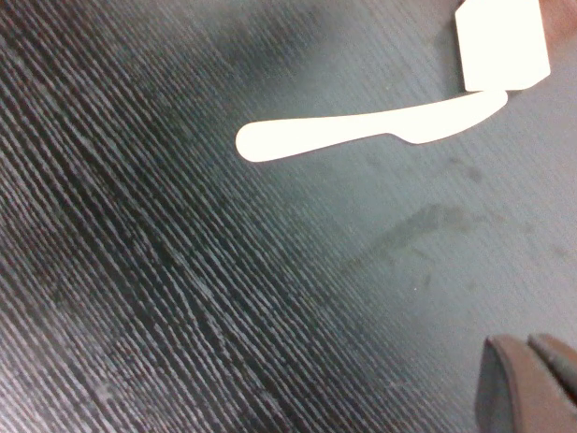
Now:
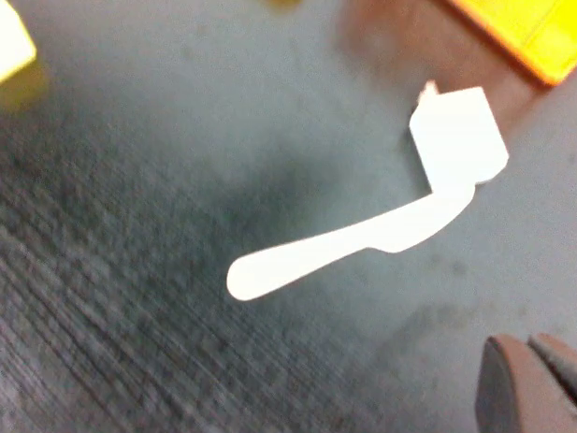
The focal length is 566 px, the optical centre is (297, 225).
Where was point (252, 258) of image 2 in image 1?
[267, 125]
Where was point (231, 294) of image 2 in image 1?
[239, 154]
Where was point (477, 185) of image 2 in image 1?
[510, 92]
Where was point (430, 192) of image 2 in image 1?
[465, 92]
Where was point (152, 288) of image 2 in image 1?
[156, 132]
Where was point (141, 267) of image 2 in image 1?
[145, 111]
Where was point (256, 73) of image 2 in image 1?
out of view
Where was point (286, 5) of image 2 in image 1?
out of view
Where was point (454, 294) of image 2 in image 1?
[465, 197]
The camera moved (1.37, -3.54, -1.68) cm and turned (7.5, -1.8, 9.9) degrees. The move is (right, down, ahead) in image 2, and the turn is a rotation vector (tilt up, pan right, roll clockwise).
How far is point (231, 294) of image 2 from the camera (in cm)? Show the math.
Same point in image 1: (239, 154)
Lens distortion: small
With the camera's turn undone = (239, 154) rotated by (-7.5, 1.8, -9.9) degrees = (252, 238)
Disparity in y = 238 - 294 = -56 px
Pixels from centre = 238 - 225 = 13 px
Depth = (focal length * move down - pixels from centre * move ahead) / disparity = (566 * (-3.54) - 13 * (-1.68)) / (-56) = (-2003.64 - (-21.84)) / (-56) = -1981.8 / (-56) = 35.4 cm
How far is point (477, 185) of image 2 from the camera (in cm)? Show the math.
Same point in image 1: (510, 92)
Lens distortion: small
With the camera's turn undone = (510, 92) rotated by (-7.5, 1.8, -9.9) degrees = (505, 132)
Disparity in y = 132 - 185 = -53 px
Pixels from centre = 132 - 225 = -93 px
Depth = (focal length * move down - pixels from centre * move ahead) / disparity = (566 * (-3.54) - (-93) * (-1.68)) / (-53) = (-2003.64 - 156.24) / (-53) = -2159.88 / (-53) = 40.8 cm
